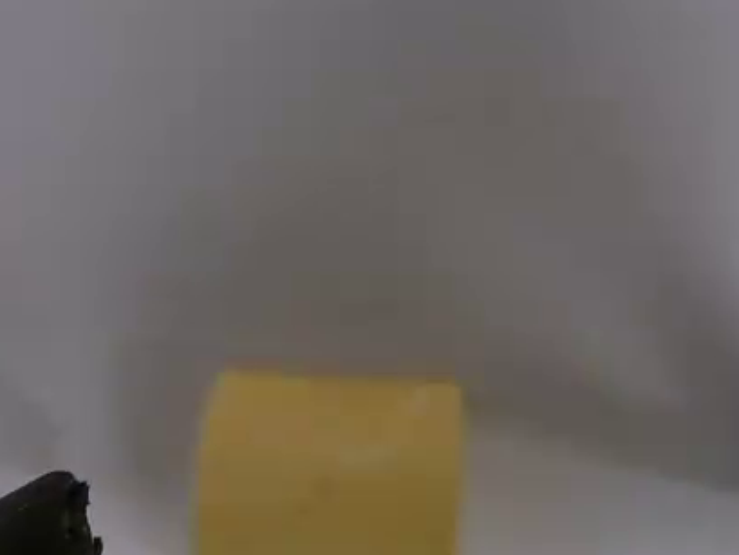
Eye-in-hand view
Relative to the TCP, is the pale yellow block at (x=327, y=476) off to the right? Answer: no
